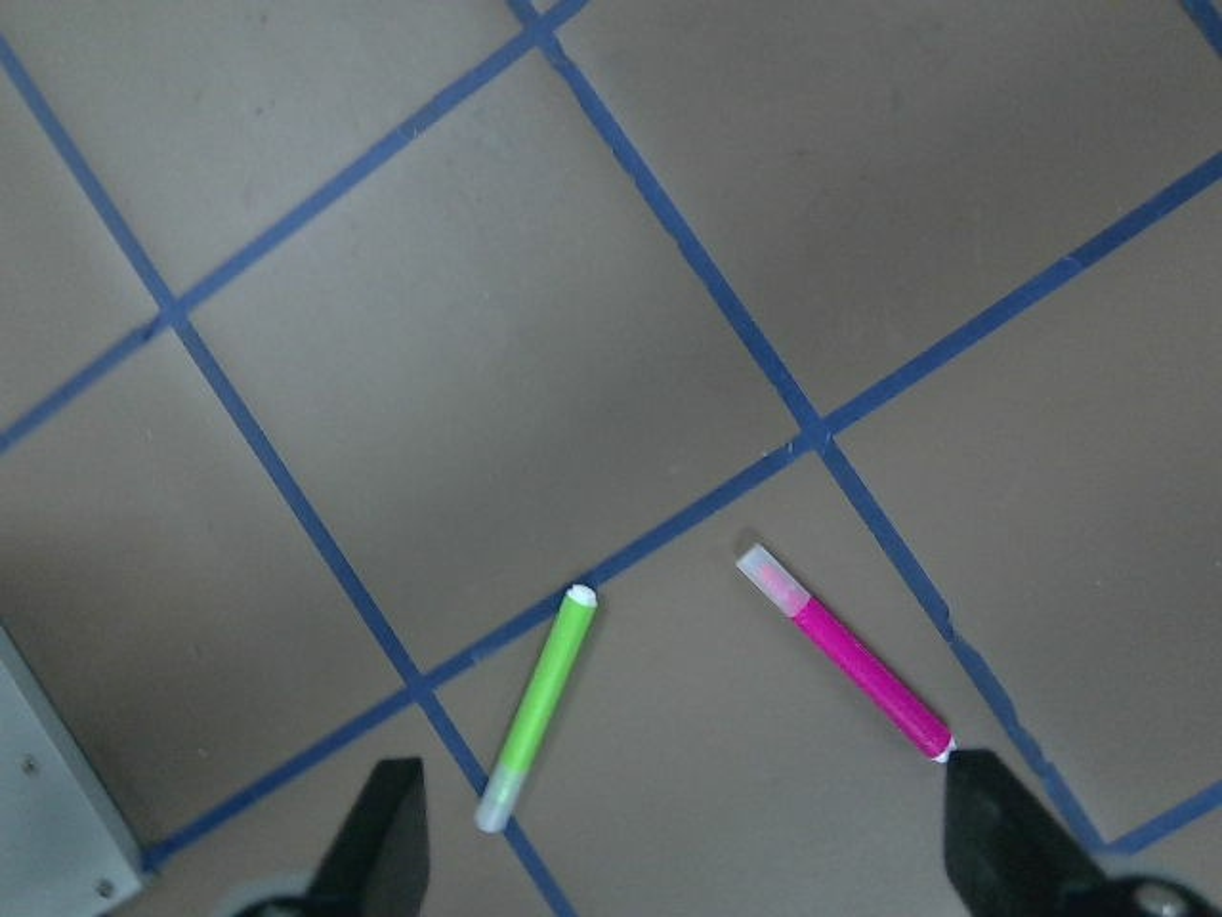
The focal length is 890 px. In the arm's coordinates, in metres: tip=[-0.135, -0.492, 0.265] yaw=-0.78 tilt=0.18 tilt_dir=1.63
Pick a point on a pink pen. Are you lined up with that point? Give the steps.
Pink pen: pixel (799, 606)
Where the gripper would land: (718, 579)
Error right in the picture ~ 0.037 m
Error up in the picture ~ -0.011 m
Picture right, in the arm's axes = (cos(yaw), sin(yaw)) = (cos(-0.78), sin(-0.78)) = (0.711, -0.703)
Picture up, in the arm's axes = (-sin(yaw), cos(yaw)) = (0.703, 0.711)
Move = error right * picture right + error up * picture up = 0.037 * (0.711, -0.703) + (-0.011) * (0.703, 0.711) = (0.019, -0.034) m
New position = tip + move = (-0.135, -0.492) + (0.019, -0.034) = (-0.116, -0.526) m
Length of the move = sqrt(0.019**2 + (-0.034)**2) = 0.039 m
Lined up (within 0.02 m)? 0.039 >= 0.02, so no
